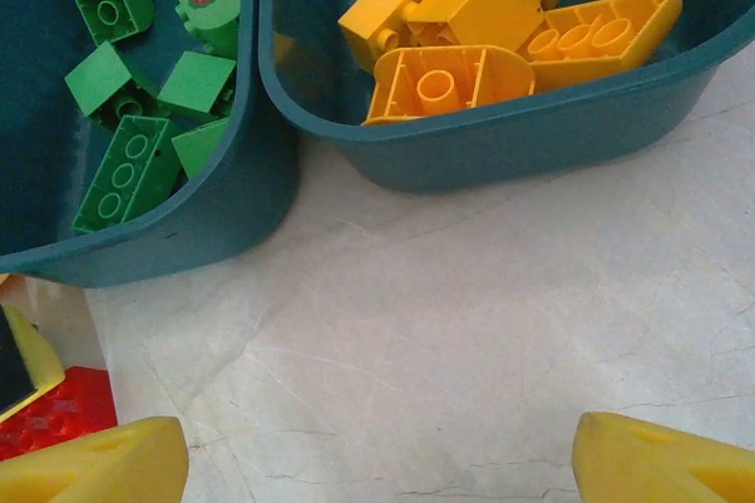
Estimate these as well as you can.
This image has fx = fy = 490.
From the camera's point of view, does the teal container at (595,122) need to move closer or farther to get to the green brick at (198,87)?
Farther
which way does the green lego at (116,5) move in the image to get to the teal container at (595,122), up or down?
Down
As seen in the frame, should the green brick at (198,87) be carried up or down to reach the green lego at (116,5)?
Up
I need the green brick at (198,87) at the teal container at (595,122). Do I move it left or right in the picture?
Right
